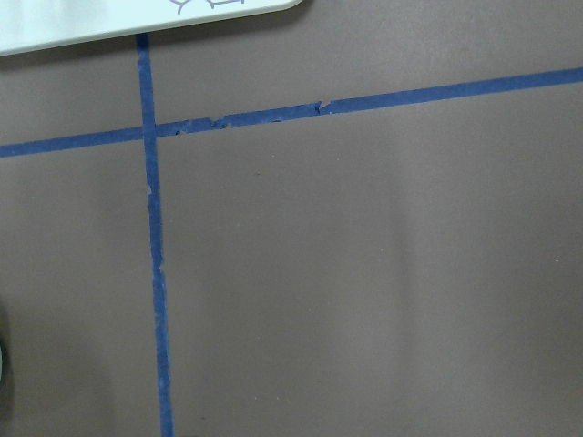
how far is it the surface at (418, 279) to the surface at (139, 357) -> 0.21 meters
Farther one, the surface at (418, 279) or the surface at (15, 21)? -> The surface at (15, 21)
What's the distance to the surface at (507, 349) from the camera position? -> 0.28 meters
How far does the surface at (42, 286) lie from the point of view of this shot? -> 0.32 meters
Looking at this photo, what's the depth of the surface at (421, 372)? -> 0.29 meters
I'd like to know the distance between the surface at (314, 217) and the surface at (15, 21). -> 0.29 meters
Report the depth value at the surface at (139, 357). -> 0.31 meters
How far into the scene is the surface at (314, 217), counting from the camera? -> 0.30 meters
